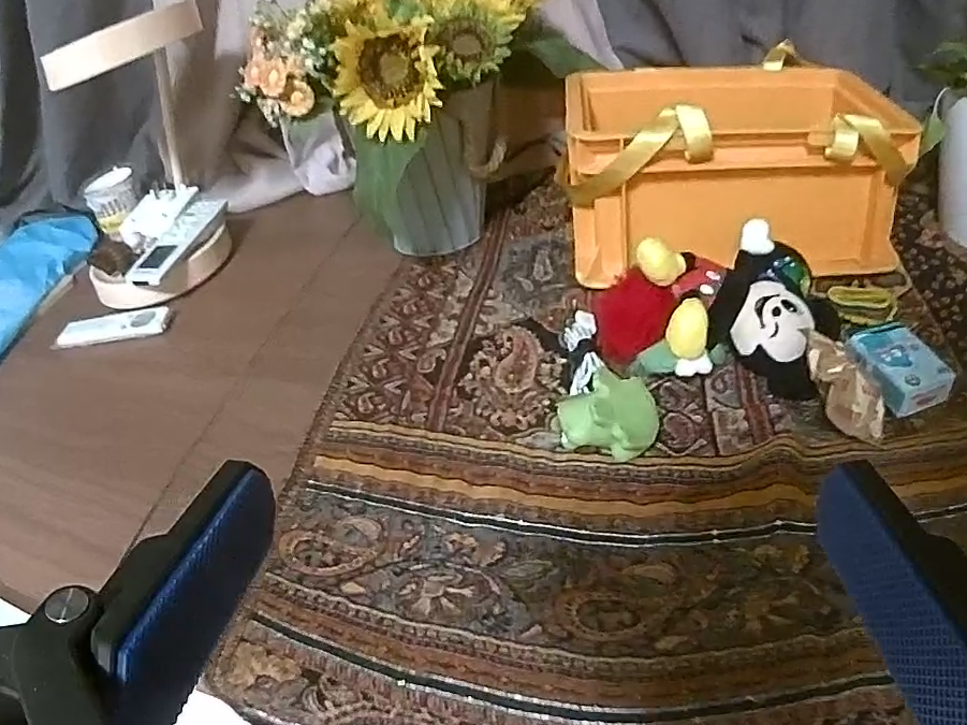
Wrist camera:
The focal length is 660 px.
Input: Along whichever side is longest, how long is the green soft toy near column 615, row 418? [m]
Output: 0.064 m
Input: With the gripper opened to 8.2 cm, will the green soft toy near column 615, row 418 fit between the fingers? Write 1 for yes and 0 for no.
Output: 1
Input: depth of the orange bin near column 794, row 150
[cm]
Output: 48.2 cm
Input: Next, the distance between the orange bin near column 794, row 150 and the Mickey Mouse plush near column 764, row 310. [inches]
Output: 5.5 in
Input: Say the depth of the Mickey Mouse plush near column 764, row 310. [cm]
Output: 43.1 cm
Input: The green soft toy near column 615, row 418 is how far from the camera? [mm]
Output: 386 mm
